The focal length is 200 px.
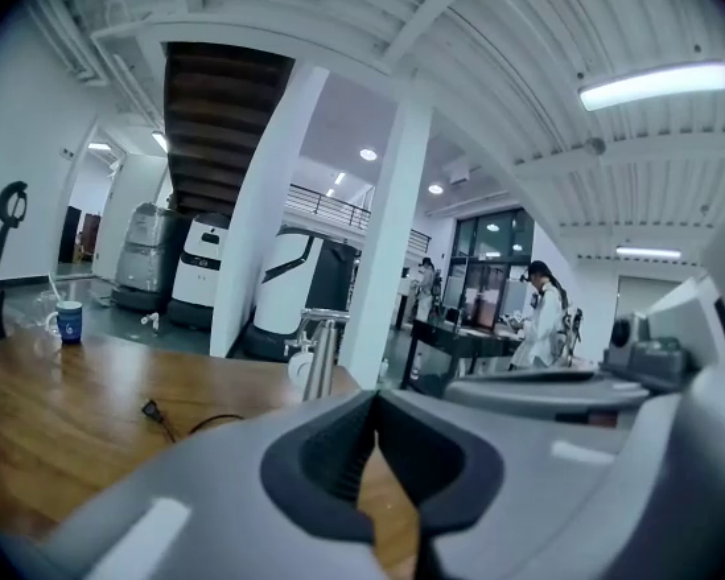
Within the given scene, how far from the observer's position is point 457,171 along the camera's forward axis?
500.5 cm

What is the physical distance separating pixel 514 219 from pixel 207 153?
290.79 inches

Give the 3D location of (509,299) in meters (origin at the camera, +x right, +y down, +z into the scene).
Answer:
(4.335, 0.264, 5.071)

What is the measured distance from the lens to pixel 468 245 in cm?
663.4

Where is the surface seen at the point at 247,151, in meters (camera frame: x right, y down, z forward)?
(-1.240, -1.488, 1.732)

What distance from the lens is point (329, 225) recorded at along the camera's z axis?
19.435 ft

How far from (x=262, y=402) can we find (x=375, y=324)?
833mm

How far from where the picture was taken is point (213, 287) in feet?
4.818

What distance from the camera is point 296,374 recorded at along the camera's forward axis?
285mm

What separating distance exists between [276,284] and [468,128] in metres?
2.073

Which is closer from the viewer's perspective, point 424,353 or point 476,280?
point 424,353

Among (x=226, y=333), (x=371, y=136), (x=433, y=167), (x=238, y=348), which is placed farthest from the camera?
(x=433, y=167)

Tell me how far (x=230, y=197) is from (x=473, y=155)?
2.811 metres

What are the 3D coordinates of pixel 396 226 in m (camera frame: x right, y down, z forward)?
(0.201, -0.376, 1.135)

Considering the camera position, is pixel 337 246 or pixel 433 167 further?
pixel 433 167

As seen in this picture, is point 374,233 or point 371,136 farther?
point 371,136

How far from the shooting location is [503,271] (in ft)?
17.536

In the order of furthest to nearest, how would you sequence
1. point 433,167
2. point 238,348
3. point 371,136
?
point 433,167, point 371,136, point 238,348

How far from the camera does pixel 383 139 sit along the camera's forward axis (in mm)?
4247

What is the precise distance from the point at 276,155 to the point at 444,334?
170.1cm

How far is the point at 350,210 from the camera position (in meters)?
6.458

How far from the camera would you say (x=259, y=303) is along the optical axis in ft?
4.532

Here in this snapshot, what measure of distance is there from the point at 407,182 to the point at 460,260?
654.1cm
